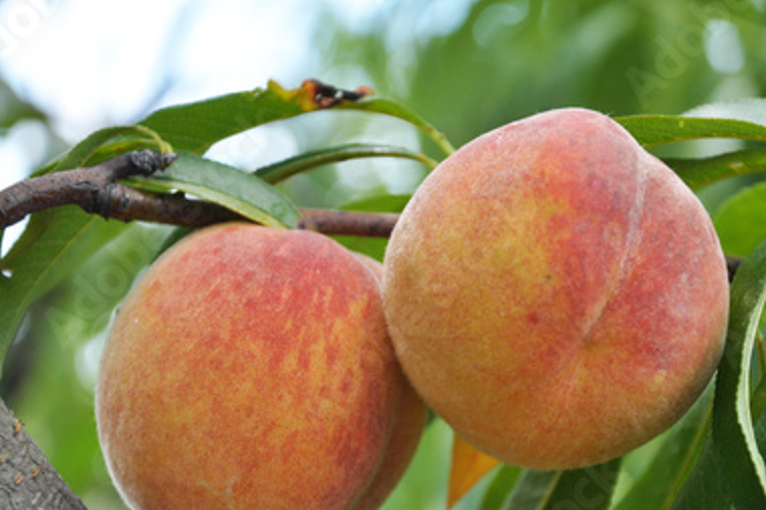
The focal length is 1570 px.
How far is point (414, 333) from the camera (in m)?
0.331
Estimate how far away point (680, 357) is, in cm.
32.2
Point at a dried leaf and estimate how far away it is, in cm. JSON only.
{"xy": [466, 468], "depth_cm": 41.8}
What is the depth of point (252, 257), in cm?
34.7
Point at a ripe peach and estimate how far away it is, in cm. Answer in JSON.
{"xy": [557, 291], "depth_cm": 31.5}
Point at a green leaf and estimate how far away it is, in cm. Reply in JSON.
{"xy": [740, 412], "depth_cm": 29.1}
